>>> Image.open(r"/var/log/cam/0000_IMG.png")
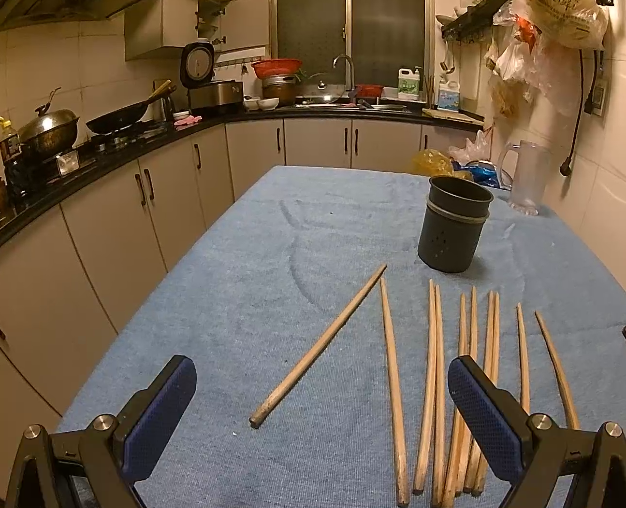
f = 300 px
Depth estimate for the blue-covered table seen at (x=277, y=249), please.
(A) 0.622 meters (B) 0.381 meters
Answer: (B) 0.381 meters
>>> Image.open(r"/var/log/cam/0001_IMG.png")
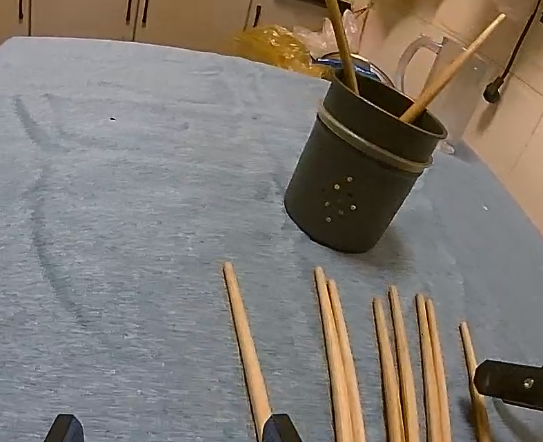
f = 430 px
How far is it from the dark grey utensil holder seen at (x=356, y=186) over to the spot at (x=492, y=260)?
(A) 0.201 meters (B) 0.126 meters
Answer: (A) 0.201 meters
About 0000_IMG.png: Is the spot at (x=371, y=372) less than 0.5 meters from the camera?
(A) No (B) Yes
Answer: (B) Yes
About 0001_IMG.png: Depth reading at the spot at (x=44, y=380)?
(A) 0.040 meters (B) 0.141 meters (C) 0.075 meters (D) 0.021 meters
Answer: (B) 0.141 meters
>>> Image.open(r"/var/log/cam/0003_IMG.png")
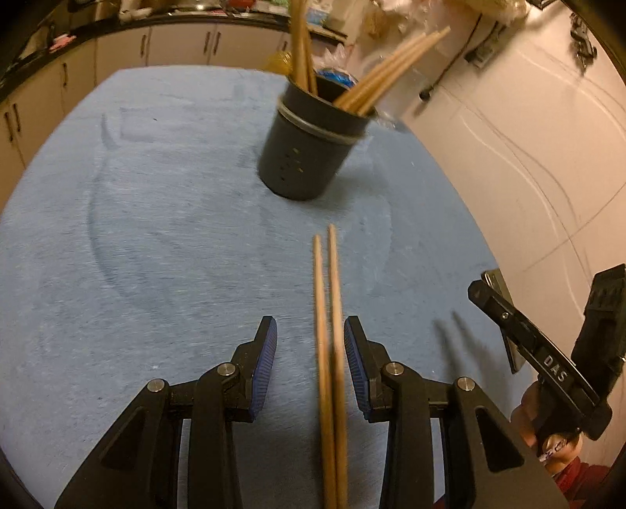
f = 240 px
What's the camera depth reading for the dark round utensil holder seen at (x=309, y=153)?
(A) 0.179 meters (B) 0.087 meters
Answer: (A) 0.179 meters
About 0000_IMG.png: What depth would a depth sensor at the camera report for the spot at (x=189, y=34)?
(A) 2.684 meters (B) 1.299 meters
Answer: (B) 1.299 meters
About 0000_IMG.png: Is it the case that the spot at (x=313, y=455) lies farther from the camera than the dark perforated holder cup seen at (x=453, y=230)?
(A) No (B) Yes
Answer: (A) No
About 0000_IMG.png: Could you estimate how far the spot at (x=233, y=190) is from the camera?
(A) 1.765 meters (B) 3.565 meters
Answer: (A) 1.765 meters
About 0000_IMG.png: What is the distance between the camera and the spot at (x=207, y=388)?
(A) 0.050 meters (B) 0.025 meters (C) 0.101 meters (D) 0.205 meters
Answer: (D) 0.205 meters
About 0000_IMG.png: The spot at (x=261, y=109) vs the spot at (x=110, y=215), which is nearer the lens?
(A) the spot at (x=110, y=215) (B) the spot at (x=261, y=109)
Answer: (A) the spot at (x=110, y=215)
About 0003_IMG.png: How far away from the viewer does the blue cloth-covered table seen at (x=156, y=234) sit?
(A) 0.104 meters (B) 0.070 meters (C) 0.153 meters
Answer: (C) 0.153 meters
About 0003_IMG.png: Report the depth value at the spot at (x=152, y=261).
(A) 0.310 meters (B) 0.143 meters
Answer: (B) 0.143 meters
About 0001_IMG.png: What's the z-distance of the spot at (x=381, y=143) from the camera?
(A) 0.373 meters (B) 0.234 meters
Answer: (B) 0.234 meters
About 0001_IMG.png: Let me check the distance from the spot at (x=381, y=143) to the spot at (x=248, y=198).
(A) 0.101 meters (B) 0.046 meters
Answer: (A) 0.101 meters
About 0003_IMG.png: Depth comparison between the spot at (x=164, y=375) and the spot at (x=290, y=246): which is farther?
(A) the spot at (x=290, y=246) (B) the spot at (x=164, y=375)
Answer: (A) the spot at (x=290, y=246)
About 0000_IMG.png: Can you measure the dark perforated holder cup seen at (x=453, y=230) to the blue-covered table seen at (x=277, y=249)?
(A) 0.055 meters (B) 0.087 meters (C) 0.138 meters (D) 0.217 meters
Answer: (D) 0.217 meters
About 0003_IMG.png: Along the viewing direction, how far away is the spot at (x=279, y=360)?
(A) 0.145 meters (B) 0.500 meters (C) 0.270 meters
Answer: (A) 0.145 meters
